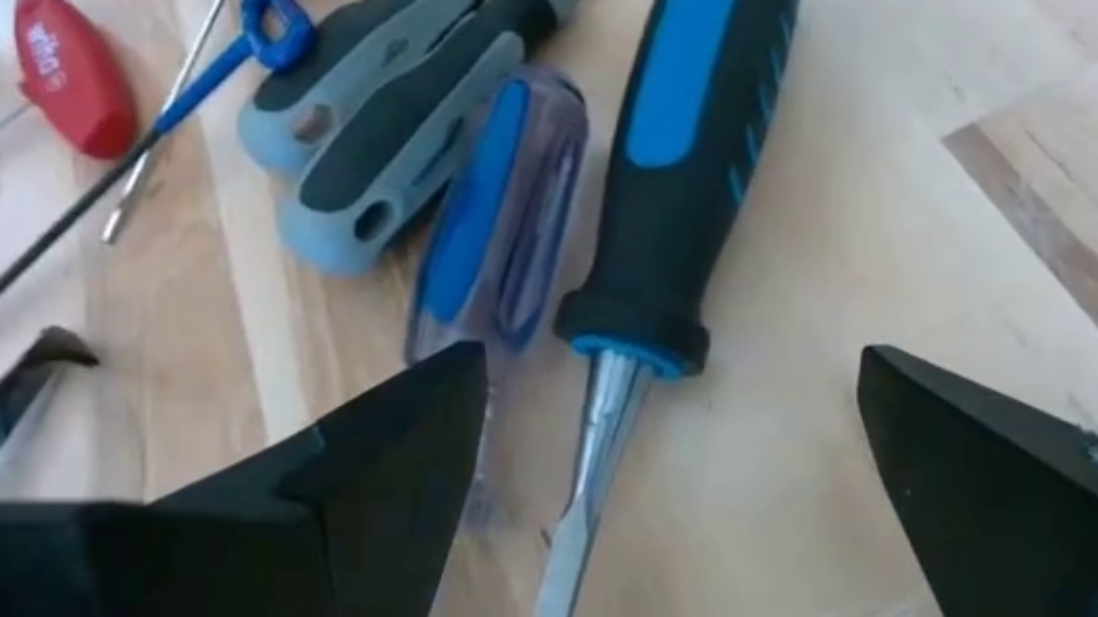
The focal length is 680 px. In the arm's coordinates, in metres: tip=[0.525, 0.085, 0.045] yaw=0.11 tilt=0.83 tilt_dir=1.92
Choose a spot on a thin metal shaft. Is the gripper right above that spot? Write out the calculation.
Thin metal shaft: pixel (136, 180)
Going straight down, the gripper lands at: (711, 415)
Offset right in the image ~ -0.168 m
Offset up in the image ~ 0.074 m
Image right, in the arm's axes = (cos(yaw), sin(yaw)) = (cos(0.11), sin(0.11)) = (0.994, 0.110)
Image up, in the arm's axes = (-sin(yaw), cos(yaw)) = (-0.110, 0.994)
Move = offset right * image right + offset up * image up = -0.168 * (0.994, 0.110) + 0.074 * (-0.110, 0.994) = (-0.175, 0.055) m
Goal = tip + move = (0.525, 0.085) + (-0.175, 0.055) = (0.350, 0.140) m
Distance to move = sqrt((-0.175)**2 + 0.055**2) = 0.183 m
Lined up (within 0.02 m)? 0.183 >= 0.02, so no
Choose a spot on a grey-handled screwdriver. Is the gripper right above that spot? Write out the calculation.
Grey-handled screwdriver: pixel (382, 30)
Going straight down, the gripper lands at: (711, 415)
Offset right in the image ~ -0.075 m
Offset up in the image ~ 0.095 m
Image right, in the arm's axes = (cos(yaw), sin(yaw)) = (cos(0.11), sin(0.11)) = (0.994, 0.110)
Image up, in the arm's axes = (-sin(yaw), cos(yaw)) = (-0.110, 0.994)
Move = offset right * image right + offset up * image up = -0.075 * (0.994, 0.110) + 0.095 * (-0.110, 0.994) = (-0.085, 0.086) m
Goal = tip + move = (0.525, 0.085) + (-0.085, 0.086) = (0.440, 0.171) m
Distance to move = sqrt((-0.085)**2 + 0.086**2) = 0.121 m
Lined up (within 0.02 m)? 0.121 >= 0.02, so no
